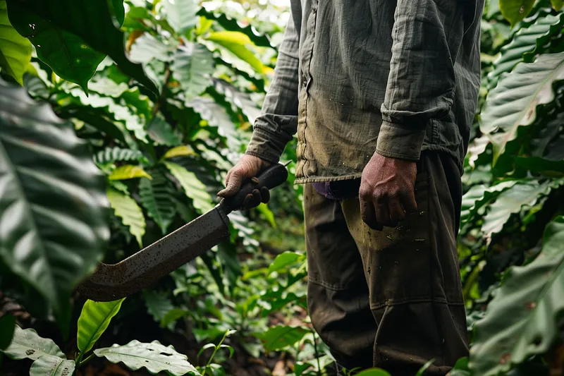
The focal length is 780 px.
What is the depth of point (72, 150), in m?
1.156
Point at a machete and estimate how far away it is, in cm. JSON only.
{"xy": [174, 247], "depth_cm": 176.3}
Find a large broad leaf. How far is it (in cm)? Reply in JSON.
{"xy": [149, 358], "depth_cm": 171.7}
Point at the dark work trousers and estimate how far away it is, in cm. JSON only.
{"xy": [390, 279], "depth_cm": 167.4}
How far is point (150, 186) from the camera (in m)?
2.558
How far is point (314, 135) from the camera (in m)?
1.797
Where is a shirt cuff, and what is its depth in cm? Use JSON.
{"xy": [400, 142], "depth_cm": 158.1}
